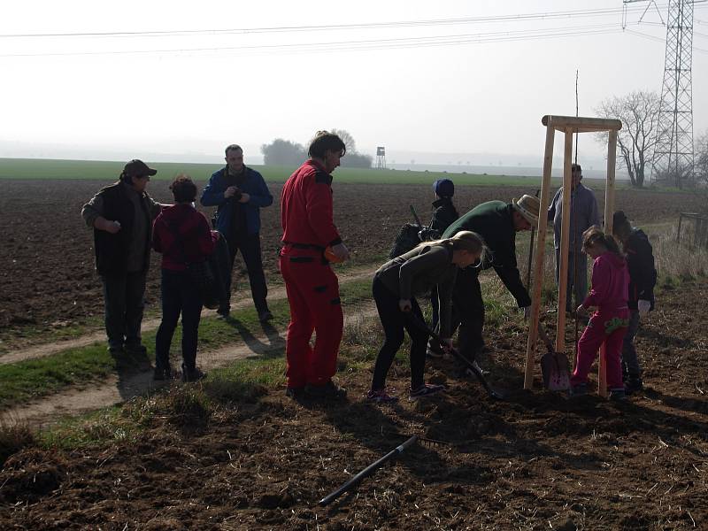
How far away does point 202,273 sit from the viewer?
714 centimetres

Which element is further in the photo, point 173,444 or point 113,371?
point 113,371

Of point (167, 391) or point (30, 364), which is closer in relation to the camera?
point (167, 391)

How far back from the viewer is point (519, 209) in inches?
270

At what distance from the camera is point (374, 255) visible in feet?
54.4

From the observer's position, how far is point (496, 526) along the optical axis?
13.6 ft

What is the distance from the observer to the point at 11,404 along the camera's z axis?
21.5ft

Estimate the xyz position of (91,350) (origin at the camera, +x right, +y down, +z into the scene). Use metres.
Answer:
(-2.87, 0.93, 8.32)

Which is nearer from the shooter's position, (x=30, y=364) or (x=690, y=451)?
(x=690, y=451)

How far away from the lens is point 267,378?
7.13 meters

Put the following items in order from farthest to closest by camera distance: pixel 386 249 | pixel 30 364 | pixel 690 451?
pixel 386 249 → pixel 30 364 → pixel 690 451

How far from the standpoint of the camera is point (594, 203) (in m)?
9.49

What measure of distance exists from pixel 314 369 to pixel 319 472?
1604 millimetres

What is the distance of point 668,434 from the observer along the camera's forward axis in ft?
18.6

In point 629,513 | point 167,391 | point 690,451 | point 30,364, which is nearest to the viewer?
point 629,513

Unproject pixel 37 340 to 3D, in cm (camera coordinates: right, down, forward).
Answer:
(-372, 88, 895)

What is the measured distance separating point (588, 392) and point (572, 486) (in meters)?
2.33

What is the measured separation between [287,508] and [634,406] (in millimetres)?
3378

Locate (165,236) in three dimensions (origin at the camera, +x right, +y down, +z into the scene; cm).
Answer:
(-176, -27, 709)

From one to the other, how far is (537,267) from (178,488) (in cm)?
335

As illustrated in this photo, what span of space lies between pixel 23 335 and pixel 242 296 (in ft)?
11.8

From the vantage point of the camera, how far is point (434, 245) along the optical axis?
19.4 ft

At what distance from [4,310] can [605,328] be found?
25.5 ft
